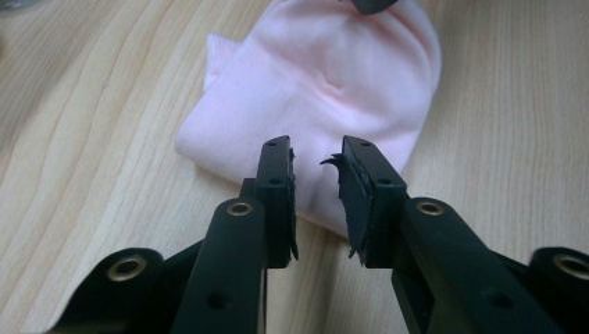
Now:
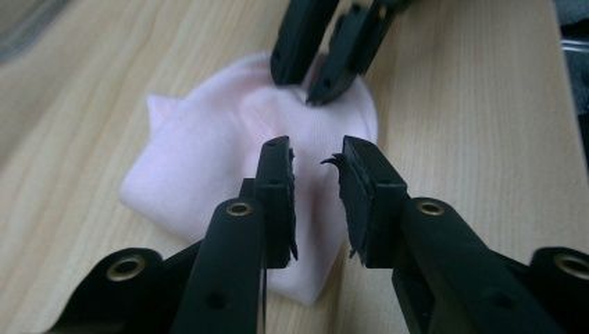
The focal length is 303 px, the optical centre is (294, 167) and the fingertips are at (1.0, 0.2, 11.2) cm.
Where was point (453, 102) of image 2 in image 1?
[489, 78]
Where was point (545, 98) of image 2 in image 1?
[579, 78]
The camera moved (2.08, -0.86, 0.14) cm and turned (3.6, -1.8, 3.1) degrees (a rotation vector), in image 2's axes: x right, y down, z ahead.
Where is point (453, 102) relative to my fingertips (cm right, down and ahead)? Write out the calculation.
Same point in image 1: (489, 78)
Lens distortion: small
With the camera's turn undone = (489, 78) rotated by (-3.6, 1.8, -3.1) degrees = (494, 86)
Parallax in x = 494 - 453 = 41 px
Pixels from centre = 494 - 294 = 200 px
Depth = (focal length * move right - pixels from centre * move ahead) / parallax = (303 * 2.08 - 200 * 0.14) / 41 = (630.24 - 28) / 41 = 602.24 / 41 = 14.7 cm
Right of the camera = (x - centre x) * depth / focal length = (453 - 294) * 14.7 / 303 = 7.7 cm
Down from the camera = (y - centre y) * depth / focal length = (102 - 167) * 14.7 / 303 = -3.2 cm
Offset = (right, down, depth) - fingertips = (7.7, -3.2, 14.7) - (1.0, 0.2, 11.2) = (6.7, -3.4, 3.5) cm
If I closed now, would that point be between the fingertips? no
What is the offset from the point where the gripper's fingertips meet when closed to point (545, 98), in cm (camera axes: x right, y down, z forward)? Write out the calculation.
Same point in image 1: (579, 78)
Lens distortion: small
With the camera's turn undone = (579, 78) rotated by (-3.6, 1.8, -3.1) degrees = (587, 80)
Parallax in x = 587 - 545 = 42 px
Pixels from centre = 587 - 294 = 293 px
Depth = (focal length * move right - pixels from centre * move ahead) / parallax = (303 * 2.08 - 293 * 0.14) / 42 = (630.24 - 41.02) / 42 = 589.22 / 42 = 14.0 cm
Right of the camera = (x - centre x) * depth / focal length = (545 - 294) * 14.0 / 303 = 11.6 cm
Down from the camera = (y - centre y) * depth / focal length = (98 - 167) * 14.0 / 303 = -3.2 cm
Offset = (right, down, depth) - fingertips = (11.6, -3.2, 14.0) - (1.0, 0.2, 11.2) = (10.6, -3.4, 2.8) cm
If I closed now, would that point be between the fingertips? no
